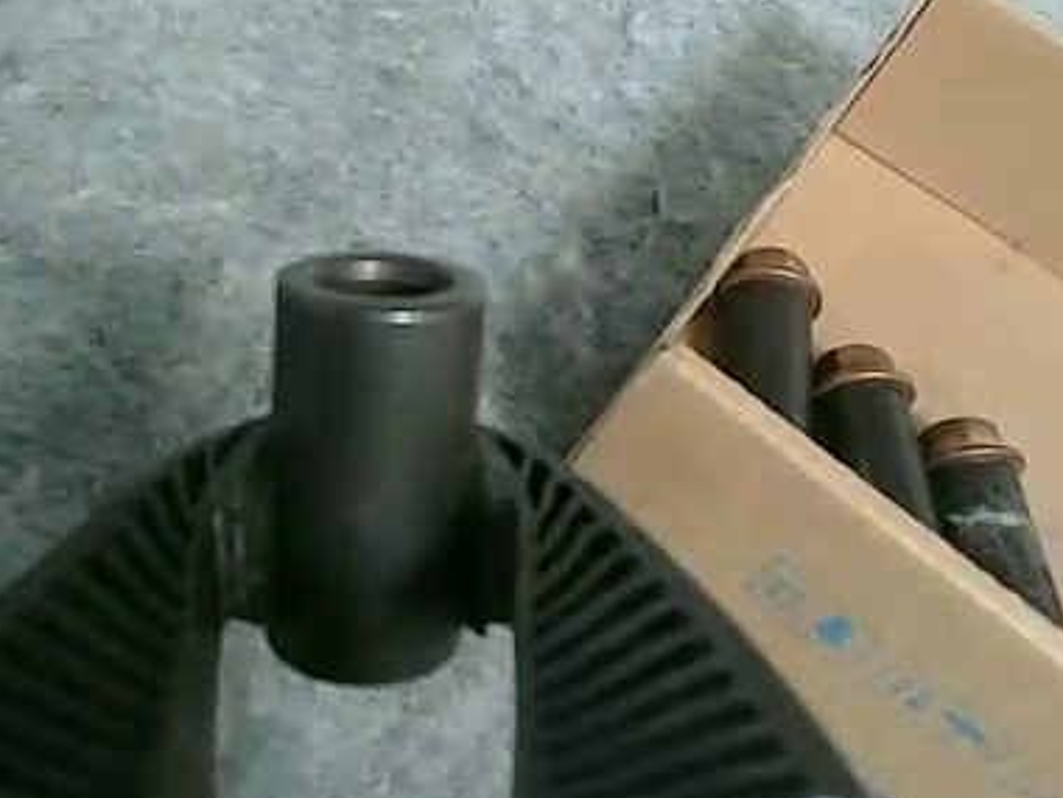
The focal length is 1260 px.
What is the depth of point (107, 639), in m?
0.09
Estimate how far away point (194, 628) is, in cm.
9.9
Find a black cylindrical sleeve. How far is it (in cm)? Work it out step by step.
Pixel: (379, 354)
Opposite edges: (371, 685), (384, 251)
Span in the image = √((384 − 371)² + (685 − 251)²) = 434 px
Physical span ≈ 4.0 cm
Distance from the camera = focal length × physical span / span in the image = 1260 × 4.0 / 434 = 11.6 cm
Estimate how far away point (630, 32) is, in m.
0.30
